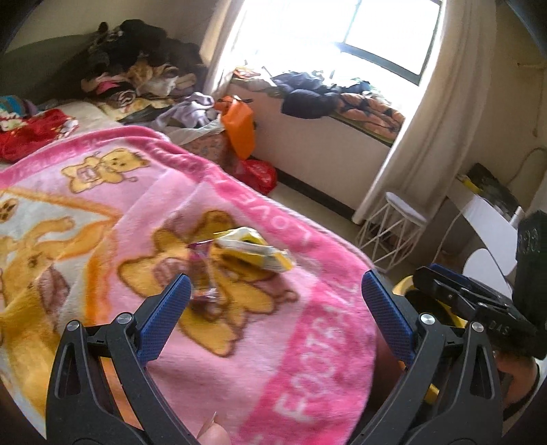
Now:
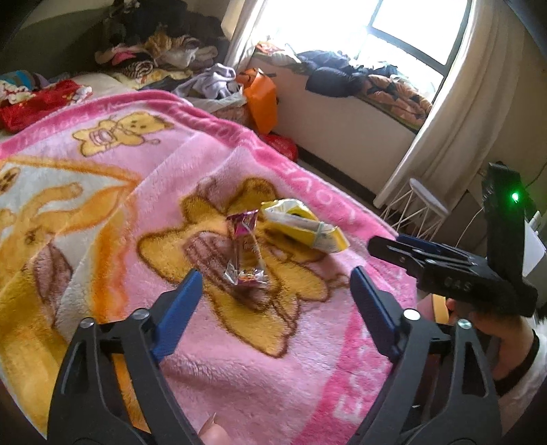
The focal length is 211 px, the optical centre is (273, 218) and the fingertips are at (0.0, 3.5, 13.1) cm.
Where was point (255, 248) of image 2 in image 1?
[207, 270]
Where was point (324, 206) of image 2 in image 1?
[278, 231]
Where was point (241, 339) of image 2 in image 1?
[194, 341]
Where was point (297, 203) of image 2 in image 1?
[249, 231]
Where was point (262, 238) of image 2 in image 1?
[218, 262]
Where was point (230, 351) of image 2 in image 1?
[185, 349]
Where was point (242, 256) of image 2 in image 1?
[199, 277]
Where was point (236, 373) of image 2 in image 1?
[188, 366]
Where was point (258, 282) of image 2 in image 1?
[208, 297]
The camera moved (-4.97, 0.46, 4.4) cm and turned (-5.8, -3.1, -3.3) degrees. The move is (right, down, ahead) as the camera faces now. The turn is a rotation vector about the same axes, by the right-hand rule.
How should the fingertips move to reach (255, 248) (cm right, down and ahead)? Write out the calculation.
Same point in image 1: (207, 270)
Lens distortion: too large to triangulate
Depth ≈ 19.9 cm
Right of the camera = (x - centre x) * depth / focal length = (255 - 273) * 19.9 / 211 = -1.7 cm
Down from the camera = (y - centre y) * depth / focal length = (248 - 218) * 19.9 / 211 = 2.8 cm
Offset = (right, down, depth) - fingertips = (-1.7, 2.8, 19.9) - (0.0, 3.5, 13.1) = (-1.7, -0.7, 6.8) cm
Between the fingers? no
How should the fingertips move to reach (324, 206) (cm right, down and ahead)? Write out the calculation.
Same point in image 1: (278, 231)
Lens distortion: small
With the camera's turn undone = (278, 231) rotated by (5.8, 3.1, 3.3) degrees = (289, 210)
Disparity in x = 289 - 324 = -35 px
Pixels from centre = 289 - 273 = 16 px
Depth = (focal length * move right - pixels from centre * move ahead) / disparity = (211 * (-4.97) - 16 * 4.4) / (-35) = (-1048.67 - 70.4) / (-35) = -1119.07 / (-35) = 32.0 cm
Right of the camera = (x - centre x) * depth / focal length = (324 - 273) * 32.0 / 211 = 7.7 cm
Down from the camera = (y - centre y) * depth / focal length = (206 - 218) * 32.0 / 211 = -1.8 cm
Offset = (right, down, depth) - fingertips = (7.7, -1.8, 32.0) - (0.0, 3.5, 13.1) = (7.7, -5.3, 18.9) cm
Between the fingers? no
